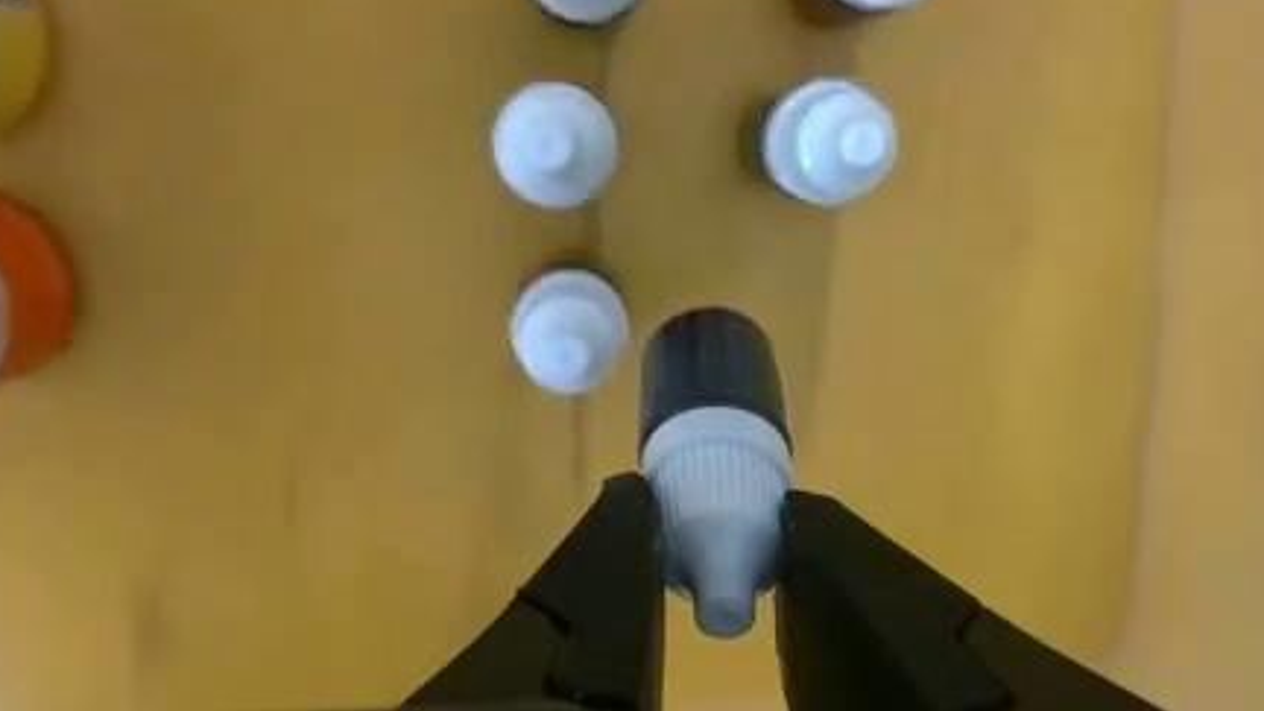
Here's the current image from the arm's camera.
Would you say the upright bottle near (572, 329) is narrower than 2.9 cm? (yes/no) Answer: yes
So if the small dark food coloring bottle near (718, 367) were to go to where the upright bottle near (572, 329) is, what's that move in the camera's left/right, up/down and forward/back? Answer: left by 2 cm, up by 1 cm and forward by 1 cm
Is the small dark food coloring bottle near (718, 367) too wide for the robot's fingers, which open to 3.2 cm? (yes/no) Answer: no
